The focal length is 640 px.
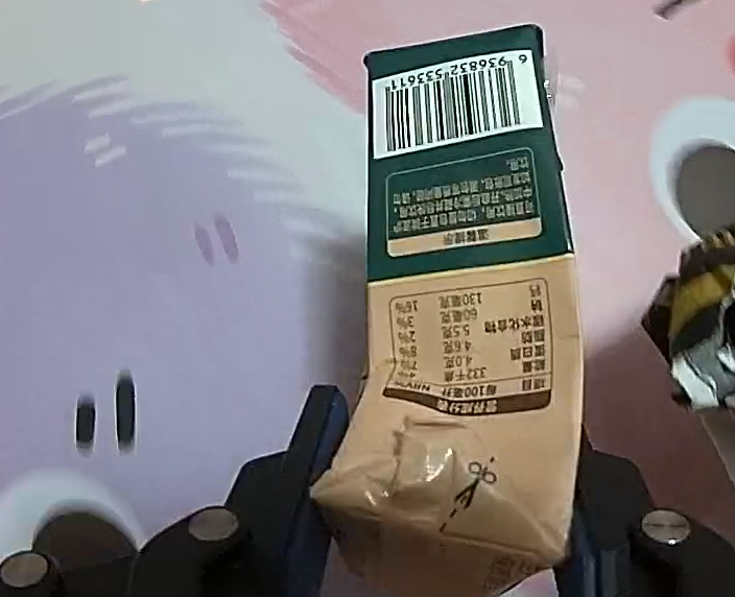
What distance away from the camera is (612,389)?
18.6cm

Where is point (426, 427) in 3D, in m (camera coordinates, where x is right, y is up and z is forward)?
(0.009, -0.020, 0.098)

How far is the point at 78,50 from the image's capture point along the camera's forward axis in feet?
0.723

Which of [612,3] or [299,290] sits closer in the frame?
[299,290]

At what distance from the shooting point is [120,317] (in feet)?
0.638

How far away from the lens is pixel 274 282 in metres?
0.197

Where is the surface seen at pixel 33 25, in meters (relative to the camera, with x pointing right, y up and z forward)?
(-0.141, 0.108, 0.225)

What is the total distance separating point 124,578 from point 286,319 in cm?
12.0

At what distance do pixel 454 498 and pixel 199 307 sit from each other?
12.5 cm

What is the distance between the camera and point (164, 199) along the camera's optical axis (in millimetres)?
204

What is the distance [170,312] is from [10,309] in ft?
0.197

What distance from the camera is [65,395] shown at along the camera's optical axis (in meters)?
0.189

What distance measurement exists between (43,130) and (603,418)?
21.6 cm

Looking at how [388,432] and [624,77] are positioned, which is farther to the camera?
[624,77]

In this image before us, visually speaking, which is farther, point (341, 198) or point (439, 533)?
point (341, 198)

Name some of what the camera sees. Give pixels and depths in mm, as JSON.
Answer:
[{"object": "tablecloth", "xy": [16, 214], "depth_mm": 204}]

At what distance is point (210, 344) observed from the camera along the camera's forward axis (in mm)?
192

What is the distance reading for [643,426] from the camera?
183 mm
